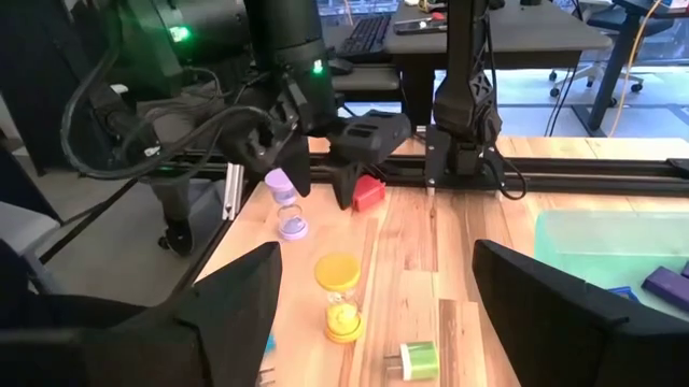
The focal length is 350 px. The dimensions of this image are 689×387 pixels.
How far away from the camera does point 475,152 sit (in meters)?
0.541

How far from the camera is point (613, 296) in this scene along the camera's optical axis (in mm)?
70

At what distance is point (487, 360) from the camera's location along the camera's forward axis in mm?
351

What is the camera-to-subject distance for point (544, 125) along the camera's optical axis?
243.5 centimetres

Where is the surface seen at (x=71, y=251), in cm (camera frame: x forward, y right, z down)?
(181.7, -147.7, 29.8)

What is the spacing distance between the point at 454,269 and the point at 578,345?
397 mm

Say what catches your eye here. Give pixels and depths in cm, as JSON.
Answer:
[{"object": "green charger", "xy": [416, 358], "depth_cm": 33.0}]

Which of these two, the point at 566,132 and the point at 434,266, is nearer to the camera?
the point at 434,266

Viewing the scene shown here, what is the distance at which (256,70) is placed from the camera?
0.897 feet

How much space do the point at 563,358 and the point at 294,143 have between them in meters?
0.301

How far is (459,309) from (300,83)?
30.3cm

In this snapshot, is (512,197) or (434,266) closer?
(434,266)

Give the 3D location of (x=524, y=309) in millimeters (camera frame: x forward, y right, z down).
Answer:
(81, 40, 27)

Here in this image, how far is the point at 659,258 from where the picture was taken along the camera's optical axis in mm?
432

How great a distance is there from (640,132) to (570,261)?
253.5 cm

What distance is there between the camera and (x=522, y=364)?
0.083 m

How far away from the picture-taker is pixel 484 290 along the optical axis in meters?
0.099

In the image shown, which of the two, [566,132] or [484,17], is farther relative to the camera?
[566,132]
